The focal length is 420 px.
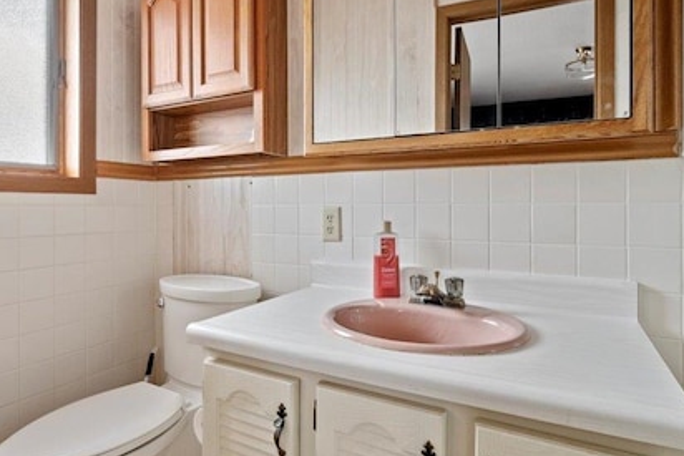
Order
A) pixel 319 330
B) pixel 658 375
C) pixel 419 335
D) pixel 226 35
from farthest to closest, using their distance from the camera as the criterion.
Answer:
pixel 226 35 > pixel 419 335 > pixel 319 330 > pixel 658 375

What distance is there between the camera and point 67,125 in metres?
1.60

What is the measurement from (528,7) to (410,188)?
577 mm

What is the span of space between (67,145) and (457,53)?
1.45 meters

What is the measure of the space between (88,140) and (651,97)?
1.80m

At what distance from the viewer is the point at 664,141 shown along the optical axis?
99 centimetres

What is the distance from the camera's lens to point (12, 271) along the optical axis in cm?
143

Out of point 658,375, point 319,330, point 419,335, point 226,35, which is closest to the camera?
point 658,375

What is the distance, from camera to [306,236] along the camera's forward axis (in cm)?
152

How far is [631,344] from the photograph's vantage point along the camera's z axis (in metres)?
0.86

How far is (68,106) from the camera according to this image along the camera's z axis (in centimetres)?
159

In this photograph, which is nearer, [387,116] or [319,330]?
[319,330]

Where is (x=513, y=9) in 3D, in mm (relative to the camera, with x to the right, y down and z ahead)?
(449, -573, 1068)

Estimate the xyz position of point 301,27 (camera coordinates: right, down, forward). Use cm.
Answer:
(-15, -74, 152)

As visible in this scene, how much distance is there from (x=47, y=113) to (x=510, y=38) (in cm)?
164

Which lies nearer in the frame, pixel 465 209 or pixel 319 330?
pixel 319 330

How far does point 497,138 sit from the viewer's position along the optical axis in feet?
3.62

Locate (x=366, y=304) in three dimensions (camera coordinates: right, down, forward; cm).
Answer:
(7, 21, 117)

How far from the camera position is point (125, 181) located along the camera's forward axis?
177 cm

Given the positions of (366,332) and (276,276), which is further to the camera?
(276,276)

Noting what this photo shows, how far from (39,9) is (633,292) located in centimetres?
215

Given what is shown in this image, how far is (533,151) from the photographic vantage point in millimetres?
1124

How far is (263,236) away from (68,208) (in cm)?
72
